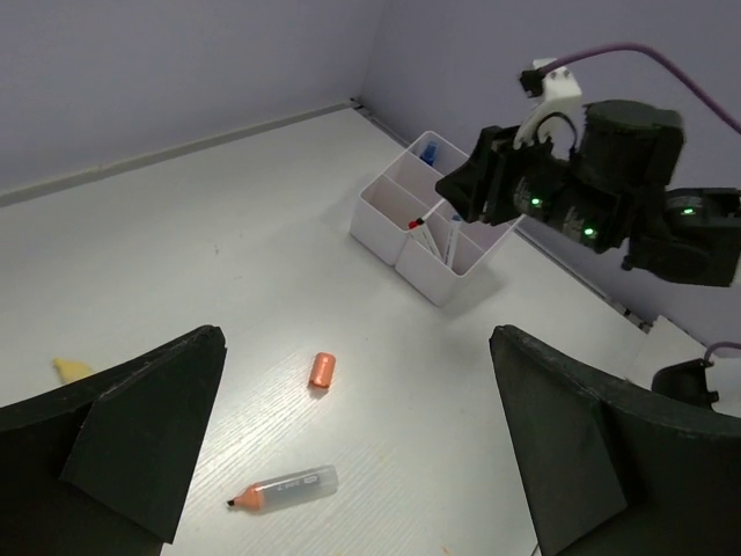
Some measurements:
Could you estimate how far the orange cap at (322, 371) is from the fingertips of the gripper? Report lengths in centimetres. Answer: roughly 36.7 centimetres
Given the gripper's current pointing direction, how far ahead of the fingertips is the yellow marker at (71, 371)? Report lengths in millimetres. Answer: roughly 126 millimetres
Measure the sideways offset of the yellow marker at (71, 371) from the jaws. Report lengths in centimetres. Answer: left 28.4 centimetres
